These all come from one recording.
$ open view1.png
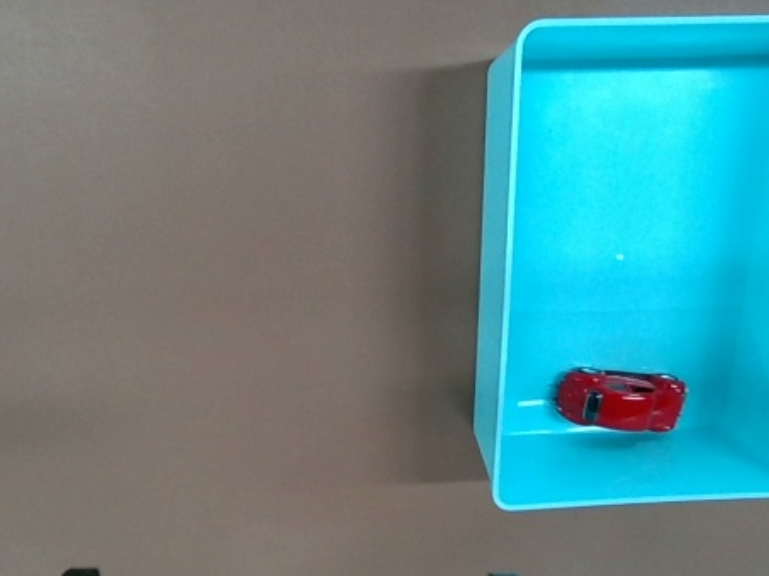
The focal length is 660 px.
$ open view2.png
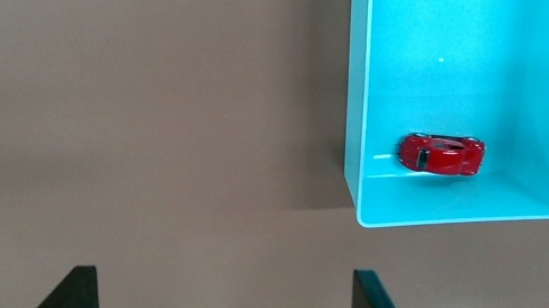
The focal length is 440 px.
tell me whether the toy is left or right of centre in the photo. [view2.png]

Right.

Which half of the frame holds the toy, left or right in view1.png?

Right.

